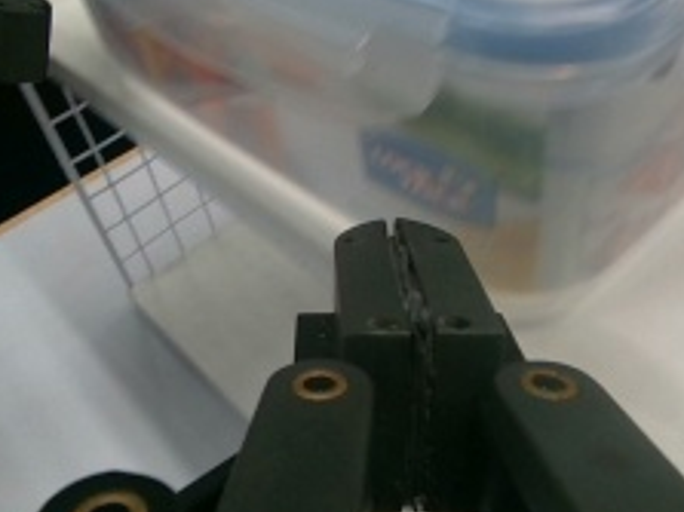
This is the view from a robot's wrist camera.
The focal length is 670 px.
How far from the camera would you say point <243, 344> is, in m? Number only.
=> 0.382
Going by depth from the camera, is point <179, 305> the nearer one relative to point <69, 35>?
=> no
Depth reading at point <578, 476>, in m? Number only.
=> 0.058
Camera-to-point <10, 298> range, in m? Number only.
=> 0.455
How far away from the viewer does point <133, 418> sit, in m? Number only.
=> 0.375
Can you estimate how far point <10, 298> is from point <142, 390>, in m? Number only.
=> 0.139
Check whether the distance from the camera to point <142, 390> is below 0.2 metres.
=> no
